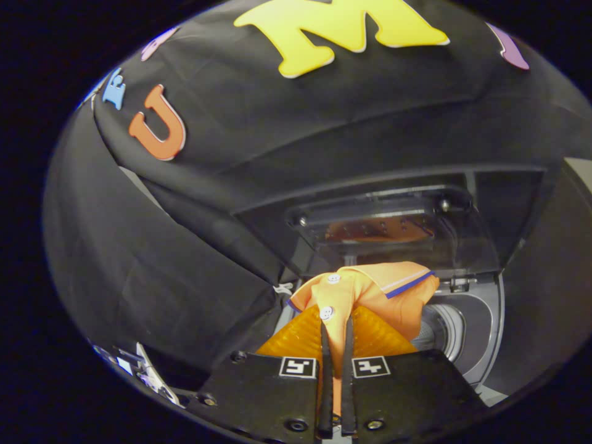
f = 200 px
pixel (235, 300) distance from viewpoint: 110.5 cm.
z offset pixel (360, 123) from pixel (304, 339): 26.9 cm.
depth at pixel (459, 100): 22.1 cm.
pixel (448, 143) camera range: 31.5 cm.
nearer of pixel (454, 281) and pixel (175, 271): Pixel (454, 281).
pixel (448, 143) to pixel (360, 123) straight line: 21.3 cm.
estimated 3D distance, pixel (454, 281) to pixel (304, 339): 25.4 cm.
